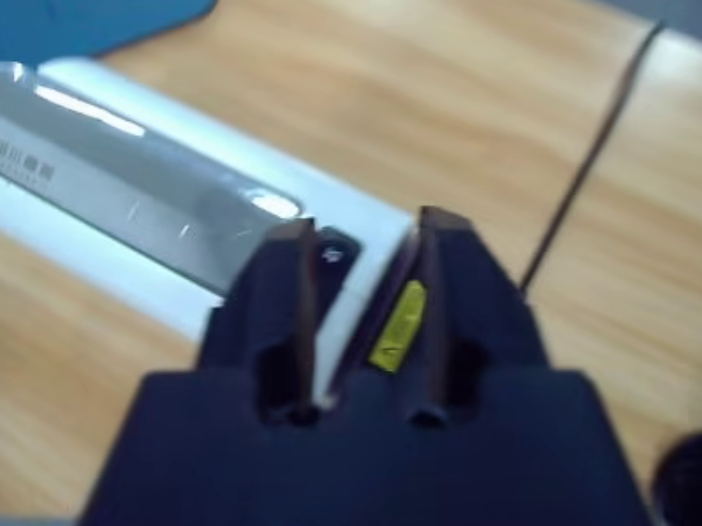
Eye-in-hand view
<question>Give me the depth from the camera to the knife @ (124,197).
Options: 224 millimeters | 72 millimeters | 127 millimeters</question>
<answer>224 millimeters</answer>
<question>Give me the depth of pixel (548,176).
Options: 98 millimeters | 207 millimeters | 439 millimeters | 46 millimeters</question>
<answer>439 millimeters</answer>
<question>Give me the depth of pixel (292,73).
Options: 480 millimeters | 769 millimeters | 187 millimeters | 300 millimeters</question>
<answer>480 millimeters</answer>
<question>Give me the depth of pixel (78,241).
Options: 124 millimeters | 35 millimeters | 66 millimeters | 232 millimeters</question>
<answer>232 millimeters</answer>
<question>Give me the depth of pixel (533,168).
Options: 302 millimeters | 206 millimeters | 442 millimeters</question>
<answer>442 millimeters</answer>
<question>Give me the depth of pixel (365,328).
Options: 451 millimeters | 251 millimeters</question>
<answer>251 millimeters</answer>
